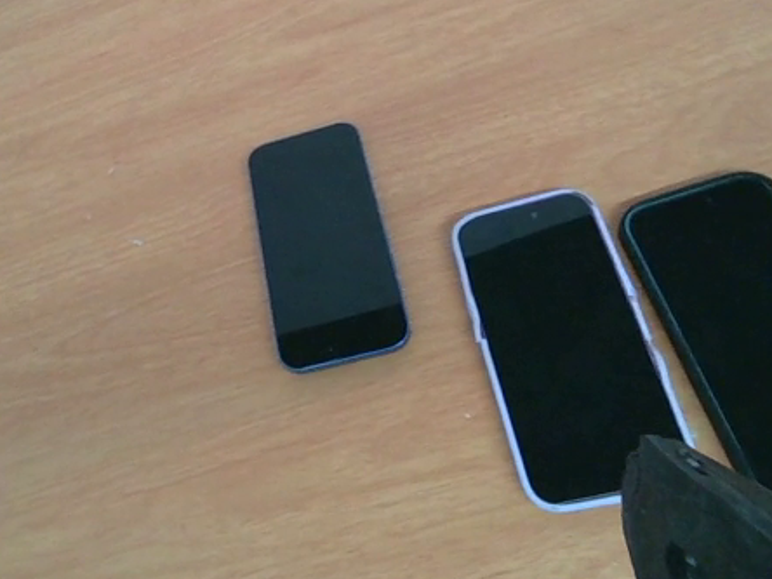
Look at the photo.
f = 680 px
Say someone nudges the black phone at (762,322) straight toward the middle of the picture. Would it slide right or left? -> Left
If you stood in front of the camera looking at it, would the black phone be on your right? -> No
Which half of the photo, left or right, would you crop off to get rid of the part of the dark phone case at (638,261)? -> Right
